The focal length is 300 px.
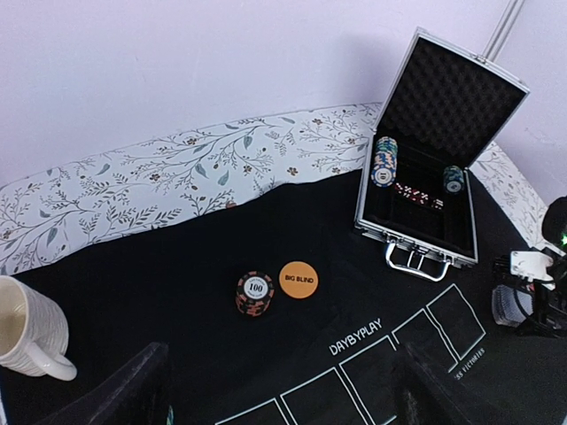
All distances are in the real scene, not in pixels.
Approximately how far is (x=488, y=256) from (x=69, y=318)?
0.633 m

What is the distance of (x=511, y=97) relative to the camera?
352mm

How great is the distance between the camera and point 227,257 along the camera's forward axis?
0.369 m

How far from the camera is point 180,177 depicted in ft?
1.417

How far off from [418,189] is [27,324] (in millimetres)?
570

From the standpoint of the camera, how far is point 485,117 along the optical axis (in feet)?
1.331

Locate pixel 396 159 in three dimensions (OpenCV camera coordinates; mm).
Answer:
(193, -82, 475)

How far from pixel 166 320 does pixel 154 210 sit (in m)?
0.156

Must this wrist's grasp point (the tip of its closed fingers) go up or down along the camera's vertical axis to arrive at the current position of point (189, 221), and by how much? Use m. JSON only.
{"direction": "up", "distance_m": 0.035}

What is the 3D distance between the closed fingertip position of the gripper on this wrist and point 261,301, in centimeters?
22.8

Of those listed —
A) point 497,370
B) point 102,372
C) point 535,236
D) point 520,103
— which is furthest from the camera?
point 535,236

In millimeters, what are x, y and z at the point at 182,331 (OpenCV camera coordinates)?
(-110, 138, 308)

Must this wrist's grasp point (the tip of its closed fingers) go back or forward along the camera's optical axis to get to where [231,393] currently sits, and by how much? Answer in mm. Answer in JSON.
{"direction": "forward", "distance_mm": 184}

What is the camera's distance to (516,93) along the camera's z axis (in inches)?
13.48

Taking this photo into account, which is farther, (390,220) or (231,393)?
(390,220)

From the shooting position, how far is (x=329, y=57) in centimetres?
48.7

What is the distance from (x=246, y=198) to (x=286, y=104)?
0.724 ft

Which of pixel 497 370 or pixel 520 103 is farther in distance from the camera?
pixel 520 103

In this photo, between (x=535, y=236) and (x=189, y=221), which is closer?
(x=189, y=221)

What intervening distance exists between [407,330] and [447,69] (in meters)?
0.372

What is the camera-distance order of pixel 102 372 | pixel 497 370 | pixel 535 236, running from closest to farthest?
pixel 102 372, pixel 497 370, pixel 535 236

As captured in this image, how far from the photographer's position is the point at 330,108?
1.935ft

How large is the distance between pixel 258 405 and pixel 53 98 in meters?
0.472

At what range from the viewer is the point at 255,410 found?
0.886 ft

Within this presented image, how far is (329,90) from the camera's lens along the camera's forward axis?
1.827ft

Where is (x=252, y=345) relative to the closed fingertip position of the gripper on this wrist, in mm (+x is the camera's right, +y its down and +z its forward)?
(-32, 101, 219)

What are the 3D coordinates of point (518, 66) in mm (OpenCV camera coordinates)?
(630, -376, 565)
